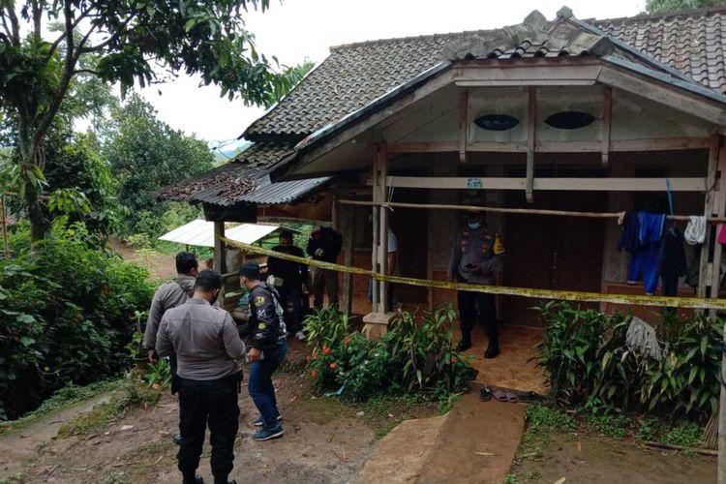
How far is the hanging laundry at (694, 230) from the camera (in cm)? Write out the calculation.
Opposite edges: (695, 215), (695, 245)
Actual span ≈ 28.3 cm
Apparent span = 245 − 215 = 30 px
Focal length ≈ 520 px
Depth = focal length × actual span ÷ apparent span = 520 × 28.3 ÷ 30 = 490.5 cm
